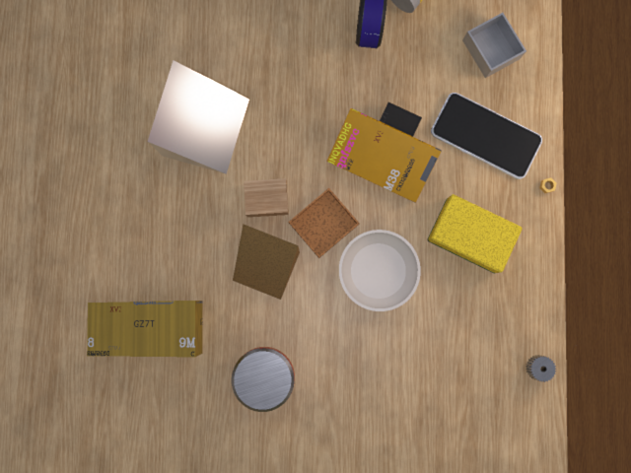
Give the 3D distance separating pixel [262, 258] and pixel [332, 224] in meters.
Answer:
0.127
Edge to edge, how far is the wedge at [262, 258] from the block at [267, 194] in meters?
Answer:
0.024
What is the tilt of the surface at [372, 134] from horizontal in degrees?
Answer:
21
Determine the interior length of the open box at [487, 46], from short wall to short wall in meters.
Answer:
0.061
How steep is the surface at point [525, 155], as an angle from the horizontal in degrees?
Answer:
0
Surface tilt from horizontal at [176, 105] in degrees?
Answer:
42
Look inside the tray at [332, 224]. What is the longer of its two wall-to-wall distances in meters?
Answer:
0.070
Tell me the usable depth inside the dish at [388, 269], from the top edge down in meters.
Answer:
0.018
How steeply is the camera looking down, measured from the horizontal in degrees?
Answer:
84
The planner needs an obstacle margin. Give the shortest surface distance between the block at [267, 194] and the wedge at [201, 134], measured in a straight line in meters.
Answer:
0.032
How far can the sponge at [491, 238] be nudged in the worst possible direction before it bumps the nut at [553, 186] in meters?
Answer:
0.070
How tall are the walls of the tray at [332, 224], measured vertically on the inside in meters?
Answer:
0.009
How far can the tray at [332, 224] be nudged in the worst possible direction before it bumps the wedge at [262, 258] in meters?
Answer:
0.016
